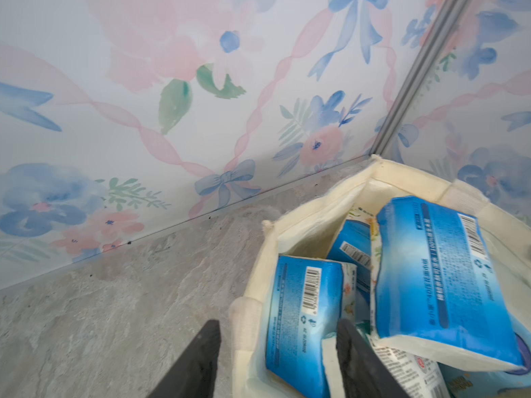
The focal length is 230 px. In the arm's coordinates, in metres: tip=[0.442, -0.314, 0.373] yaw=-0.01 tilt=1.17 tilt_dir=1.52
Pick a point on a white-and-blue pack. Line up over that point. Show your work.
White-and-blue pack: at (440, 316)
Spot straight below the gripper: (262, 369)
Offset right in the picture ~ 0.132 m
Offset up in the picture ~ 0.024 m
Picture right, in the arm's axes = (cos(yaw), sin(yaw)) = (cos(-0.01), sin(-0.01)) = (1.000, -0.010)
Picture up, in the arm's axes = (-sin(yaw), cos(yaw)) = (0.010, 1.000)
Move = offset right * picture right + offset up * picture up = 0.132 * (1.000, -0.010) + 0.024 * (0.010, 1.000) = (0.132, 0.023) m
Goal = tip + move = (0.442, -0.314) + (0.132, 0.023) = (0.574, -0.291) m
Length of the move = sqrt(0.132**2 + 0.023**2) = 0.134 m
Lined up already (within 0.02 m)? 0.134 >= 0.02, so no
